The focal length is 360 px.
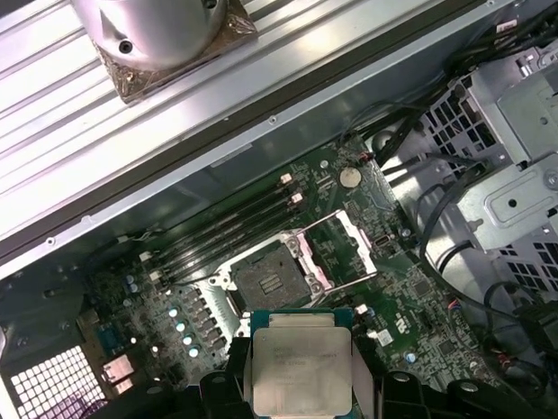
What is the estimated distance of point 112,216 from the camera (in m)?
0.19

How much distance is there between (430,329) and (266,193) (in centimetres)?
19.6

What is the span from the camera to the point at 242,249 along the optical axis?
1.103 ft

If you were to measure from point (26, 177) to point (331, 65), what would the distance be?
0.35m

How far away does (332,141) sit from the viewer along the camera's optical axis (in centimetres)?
34.3

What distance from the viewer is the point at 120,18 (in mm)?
307

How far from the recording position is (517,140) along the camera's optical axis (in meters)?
0.26

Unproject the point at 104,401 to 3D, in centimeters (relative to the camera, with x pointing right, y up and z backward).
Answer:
(-14.2, -15.7, -28.7)

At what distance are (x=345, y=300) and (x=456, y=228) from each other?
132mm

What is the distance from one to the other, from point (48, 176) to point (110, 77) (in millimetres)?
123

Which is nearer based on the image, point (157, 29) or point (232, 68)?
point (157, 29)

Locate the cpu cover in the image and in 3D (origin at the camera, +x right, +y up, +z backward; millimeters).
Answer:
[344,250], at (61, -38, -335)

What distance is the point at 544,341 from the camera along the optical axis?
25.9 cm

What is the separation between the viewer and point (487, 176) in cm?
26.2

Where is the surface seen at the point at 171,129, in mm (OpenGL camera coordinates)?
(-113, 84, -376)

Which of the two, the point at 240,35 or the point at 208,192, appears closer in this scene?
the point at 208,192

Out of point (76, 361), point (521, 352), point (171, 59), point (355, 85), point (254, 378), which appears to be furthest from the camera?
point (171, 59)

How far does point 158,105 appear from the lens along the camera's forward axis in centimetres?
37.8
